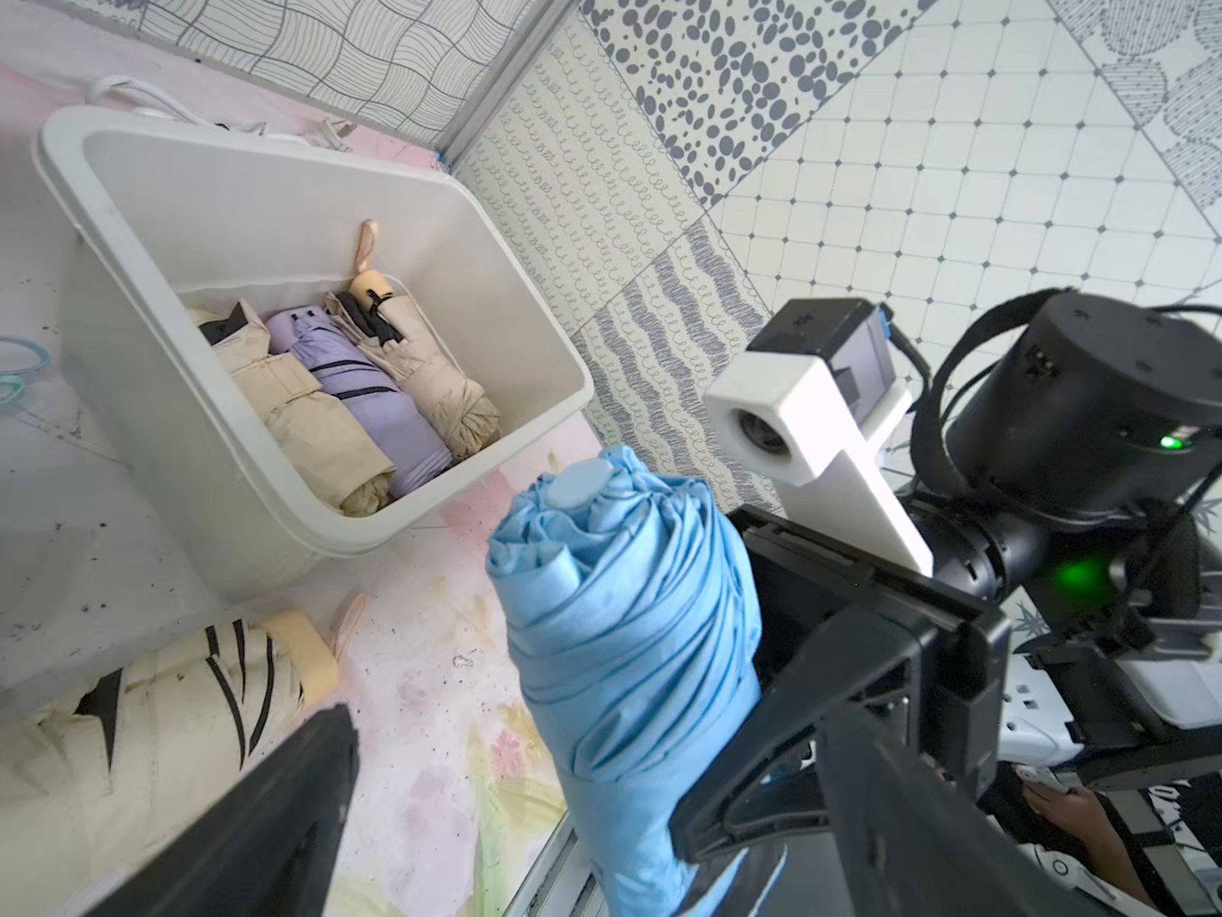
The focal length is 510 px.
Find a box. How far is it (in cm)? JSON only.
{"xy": [246, 215], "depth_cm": 30.5}
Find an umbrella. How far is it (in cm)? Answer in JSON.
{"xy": [625, 636], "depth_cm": 11.4}
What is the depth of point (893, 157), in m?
0.552
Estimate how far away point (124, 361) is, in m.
0.236
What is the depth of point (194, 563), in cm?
29.7
